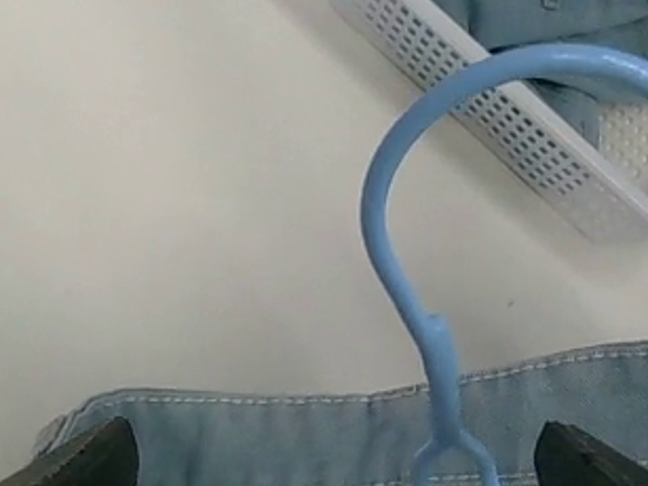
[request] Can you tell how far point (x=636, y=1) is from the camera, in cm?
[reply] Approximately 59cm
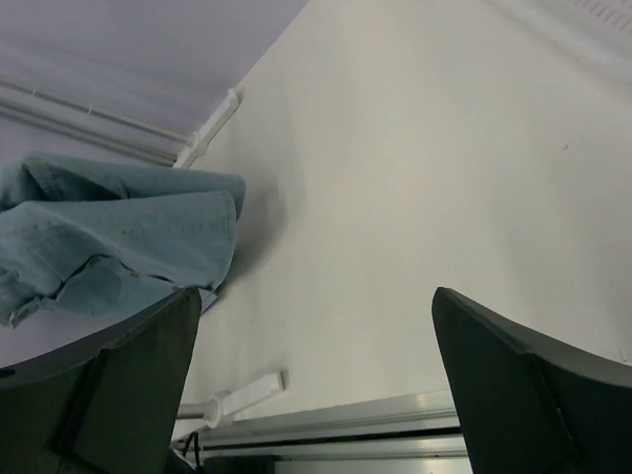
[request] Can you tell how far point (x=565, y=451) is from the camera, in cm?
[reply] Approximately 7cm
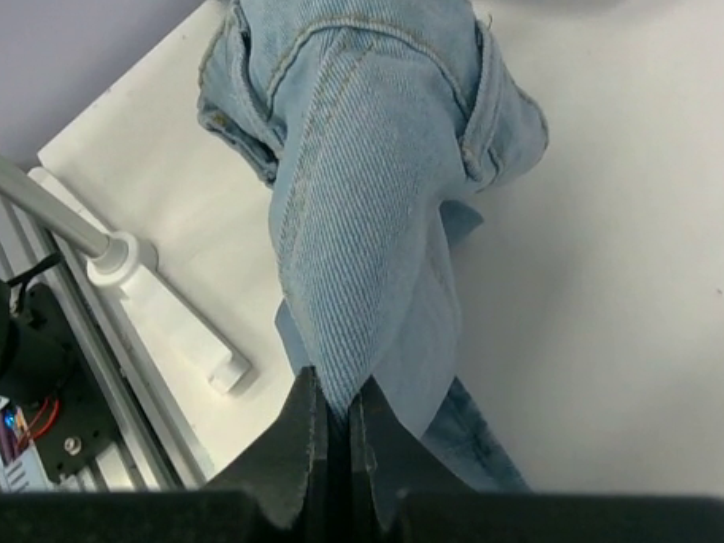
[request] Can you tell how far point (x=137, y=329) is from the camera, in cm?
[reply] Approximately 53cm
